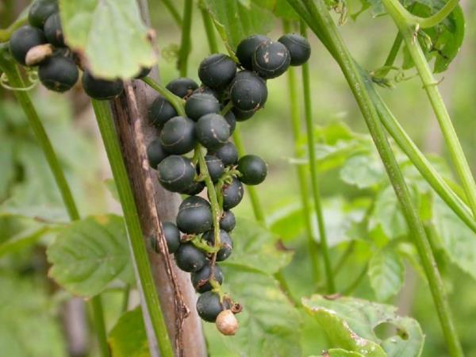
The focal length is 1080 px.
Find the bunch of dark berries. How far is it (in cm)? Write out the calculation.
Pixel: (219, 160)
Endpoints: (200, 315), (245, 39)
Size in pixels = √((245 − 200)² + (315 − 39)²) = 280 px
True size ≈ 9.9 cm
Depth = focal length × true size / size in pixels = 1080 × 9.9 / 280 = 38.2 cm
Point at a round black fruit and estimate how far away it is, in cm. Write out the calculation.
Pixel: (101, 87)
Endpoints: (82, 82), (121, 92)
Size in pixels = √((121 − 82)² + (92 − 82)²) = 40 px
True size ≈ 1.3 cm
Depth = focal length × true size / size in pixels = 1080 × 1.3 / 40 = 35.1 cm
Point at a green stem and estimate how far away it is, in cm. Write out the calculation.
Pixel: (315, 173)
Endpoints: (301, 23), (329, 292)
Size in pixels = √((329 − 301)² + (292 − 23)²) = 270 px
True size ≈ 13.2 cm
Depth = focal length × true size / size in pixels = 1080 × 13.2 / 270 = 52.8 cm
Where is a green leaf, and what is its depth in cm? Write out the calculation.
Pixel: (91, 255)
Endpoints: (54, 278), (125, 233)
Size in pixels = √((125 − 54)² + (278 − 233)²) = 84 px
True size ≈ 3.8 cm
Depth = focal length × true size / size in pixels = 1080 × 3.8 / 84 = 48.9 cm
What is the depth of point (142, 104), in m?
0.397
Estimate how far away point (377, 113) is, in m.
0.411
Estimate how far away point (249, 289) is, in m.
0.467
